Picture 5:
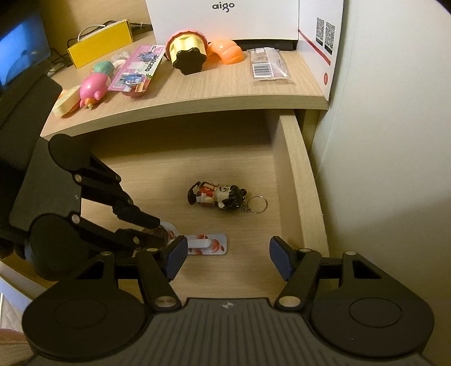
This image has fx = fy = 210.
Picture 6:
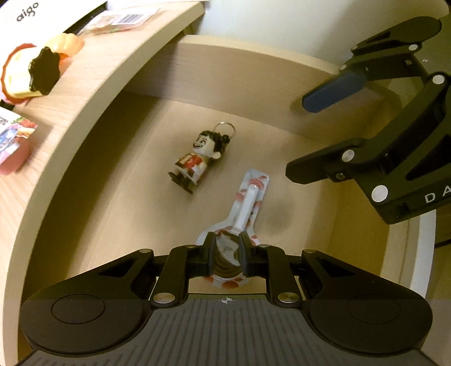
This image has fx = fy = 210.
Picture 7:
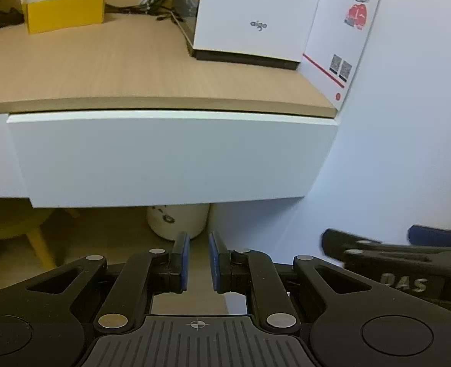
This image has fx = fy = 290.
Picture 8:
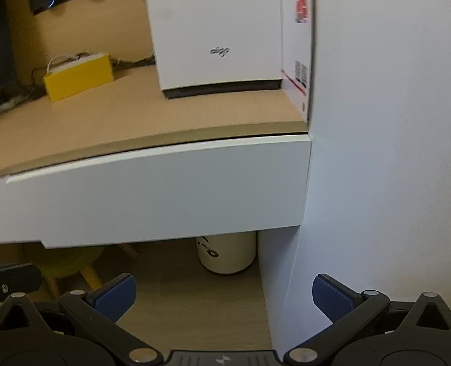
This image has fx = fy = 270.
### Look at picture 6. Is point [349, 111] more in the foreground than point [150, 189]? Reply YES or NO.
YES.

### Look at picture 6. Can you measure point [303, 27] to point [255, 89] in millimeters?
83

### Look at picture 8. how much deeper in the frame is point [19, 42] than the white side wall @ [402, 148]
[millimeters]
519

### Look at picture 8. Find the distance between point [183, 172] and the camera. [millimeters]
381

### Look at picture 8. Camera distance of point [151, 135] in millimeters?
352

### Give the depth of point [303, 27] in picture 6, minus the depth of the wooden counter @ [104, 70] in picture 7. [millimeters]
-231

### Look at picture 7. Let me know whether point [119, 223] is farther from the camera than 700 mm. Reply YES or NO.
YES.

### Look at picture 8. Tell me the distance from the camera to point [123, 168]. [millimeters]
368

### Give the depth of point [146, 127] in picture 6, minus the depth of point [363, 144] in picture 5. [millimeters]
113

